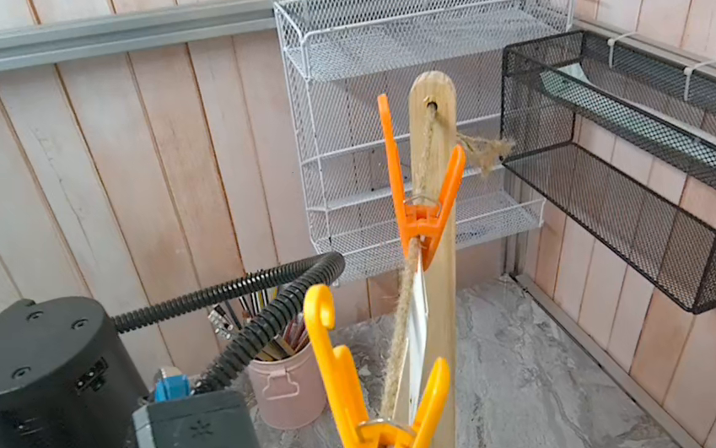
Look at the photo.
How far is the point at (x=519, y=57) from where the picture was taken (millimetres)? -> Around 644 mm.
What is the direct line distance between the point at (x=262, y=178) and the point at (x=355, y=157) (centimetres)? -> Somewhere around 12.7 cm.
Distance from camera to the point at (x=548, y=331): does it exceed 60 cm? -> yes
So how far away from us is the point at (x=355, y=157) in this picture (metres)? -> 0.740 m, roughly.
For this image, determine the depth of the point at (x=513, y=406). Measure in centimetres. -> Depth: 71.3 cm.
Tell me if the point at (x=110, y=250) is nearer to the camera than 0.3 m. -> no
